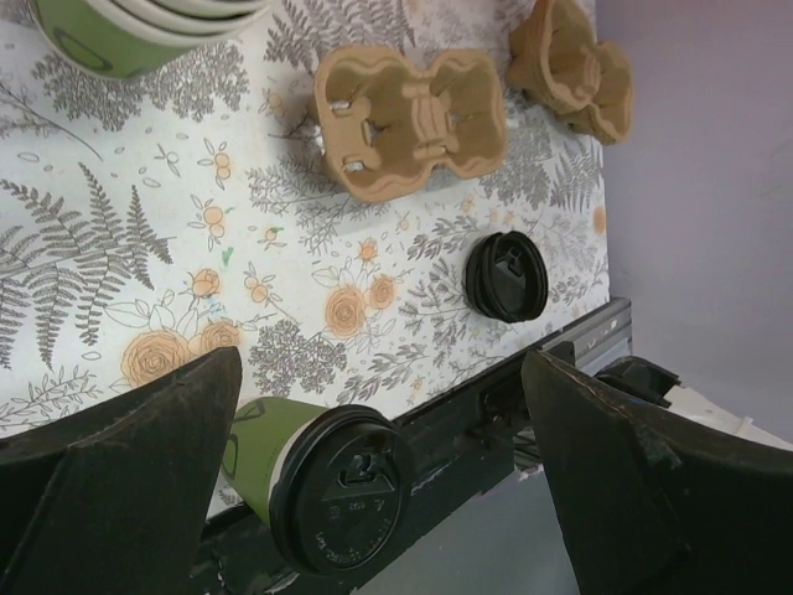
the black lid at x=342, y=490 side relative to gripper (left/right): left
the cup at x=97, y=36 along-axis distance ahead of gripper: 13.7 centimetres
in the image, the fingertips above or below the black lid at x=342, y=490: above
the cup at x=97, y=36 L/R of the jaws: left
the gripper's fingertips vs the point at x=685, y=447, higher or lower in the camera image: higher
